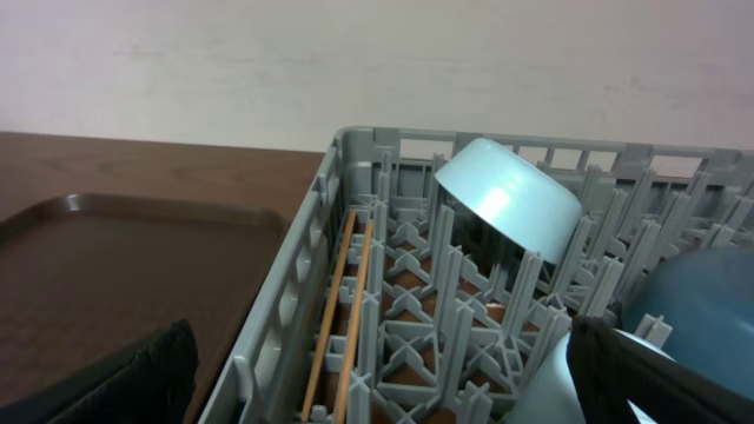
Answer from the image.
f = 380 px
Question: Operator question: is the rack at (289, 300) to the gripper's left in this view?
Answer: Yes.

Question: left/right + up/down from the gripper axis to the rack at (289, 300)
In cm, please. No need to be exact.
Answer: left 5, down 7

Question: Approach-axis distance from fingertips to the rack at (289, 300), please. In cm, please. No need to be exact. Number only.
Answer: 11

